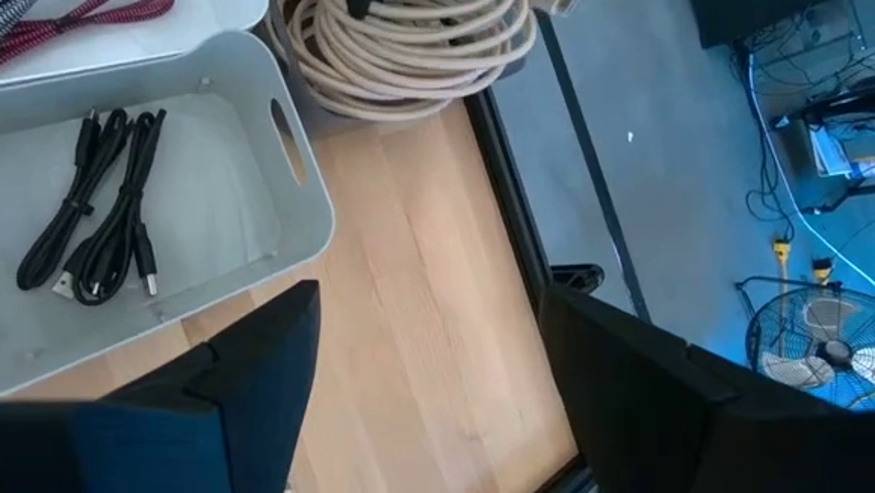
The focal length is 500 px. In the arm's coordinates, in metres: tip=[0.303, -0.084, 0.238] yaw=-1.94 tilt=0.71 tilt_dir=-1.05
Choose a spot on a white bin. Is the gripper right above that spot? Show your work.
White bin: pixel (238, 221)
Where the gripper would land: (223, 305)
Offset right in the image: about 0.005 m
Offset up in the image: about 0.058 m
Image right, in the arm's axes = (cos(yaw), sin(yaw)) = (cos(-1.94), sin(-1.94)) = (-0.361, -0.933)
Image up, in the arm's axes = (-sin(yaw), cos(yaw)) = (0.933, -0.361)
Move = offset right * image right + offset up * image up = 0.005 * (-0.361, -0.933) + 0.058 * (0.933, -0.361) = (0.052, -0.026) m
Goal = tip + move = (0.303, -0.084) + (0.052, -0.026) = (0.355, -0.110) m
Length of the move = sqrt(0.052^2 + (-0.026)^2) = 0.058 m
Lined up (within 0.02 m)? 0.058 >= 0.02, so no
